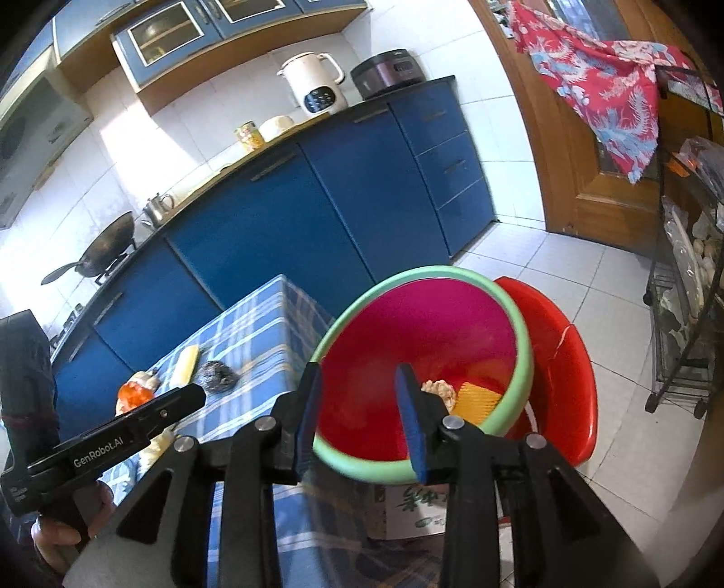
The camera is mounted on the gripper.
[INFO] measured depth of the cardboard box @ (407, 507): 0.334 m
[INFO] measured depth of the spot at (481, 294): 0.283 m
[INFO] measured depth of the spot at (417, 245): 1.060 m
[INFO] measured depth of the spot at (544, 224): 1.046 m
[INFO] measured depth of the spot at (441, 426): 0.075 m
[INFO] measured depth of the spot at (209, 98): 0.873 m
